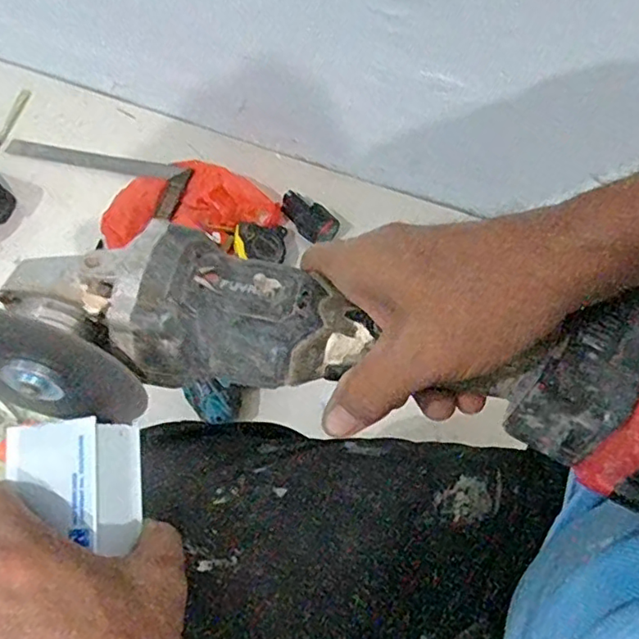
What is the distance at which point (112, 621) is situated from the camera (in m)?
0.235

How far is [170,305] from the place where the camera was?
0.260 meters

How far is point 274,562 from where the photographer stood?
0.382 metres

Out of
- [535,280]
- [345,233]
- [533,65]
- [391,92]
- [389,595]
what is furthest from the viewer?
[345,233]

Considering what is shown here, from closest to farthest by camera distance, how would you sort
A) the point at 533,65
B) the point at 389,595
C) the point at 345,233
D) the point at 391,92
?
1. the point at 389,595
2. the point at 533,65
3. the point at 391,92
4. the point at 345,233

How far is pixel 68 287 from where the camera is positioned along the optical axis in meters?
0.269

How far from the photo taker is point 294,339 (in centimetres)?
26.9

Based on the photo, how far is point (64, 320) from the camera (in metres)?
0.269

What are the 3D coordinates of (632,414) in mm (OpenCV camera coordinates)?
(133, 40, 246)

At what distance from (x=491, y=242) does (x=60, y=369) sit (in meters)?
0.197

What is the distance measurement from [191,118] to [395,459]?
26.81 inches

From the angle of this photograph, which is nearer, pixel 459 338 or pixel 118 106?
pixel 459 338

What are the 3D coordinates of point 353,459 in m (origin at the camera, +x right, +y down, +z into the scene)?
(0.023, 0.095, 0.391)

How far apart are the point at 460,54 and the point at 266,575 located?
513 mm

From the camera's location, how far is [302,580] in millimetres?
379

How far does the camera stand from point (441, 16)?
54.8 cm

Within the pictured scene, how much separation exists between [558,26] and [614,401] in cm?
41.4

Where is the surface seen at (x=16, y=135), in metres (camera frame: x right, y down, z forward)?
(-0.474, -0.288, 0.907)

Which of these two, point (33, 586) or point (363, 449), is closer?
point (33, 586)

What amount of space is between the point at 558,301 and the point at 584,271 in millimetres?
15

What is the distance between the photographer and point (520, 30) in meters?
0.542

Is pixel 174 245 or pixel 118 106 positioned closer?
pixel 174 245

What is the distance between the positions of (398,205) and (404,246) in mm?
639
